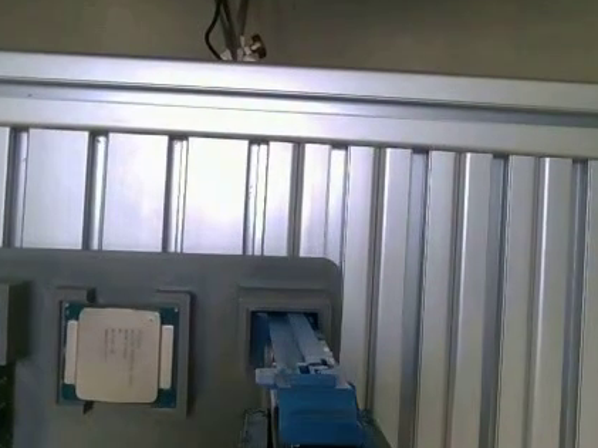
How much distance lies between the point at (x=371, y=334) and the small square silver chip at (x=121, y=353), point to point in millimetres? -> Approximately 119 mm.
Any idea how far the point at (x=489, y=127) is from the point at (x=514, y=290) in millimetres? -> Approximately 82 mm.
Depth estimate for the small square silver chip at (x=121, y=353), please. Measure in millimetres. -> Approximately 247 mm.
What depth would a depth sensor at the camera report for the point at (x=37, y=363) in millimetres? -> Approximately 258 mm.
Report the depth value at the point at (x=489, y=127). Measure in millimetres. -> Approximately 284 mm.
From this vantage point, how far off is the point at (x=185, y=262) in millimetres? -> Approximately 263 mm.
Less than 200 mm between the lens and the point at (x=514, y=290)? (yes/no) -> No.
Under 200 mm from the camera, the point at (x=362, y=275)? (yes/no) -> No.
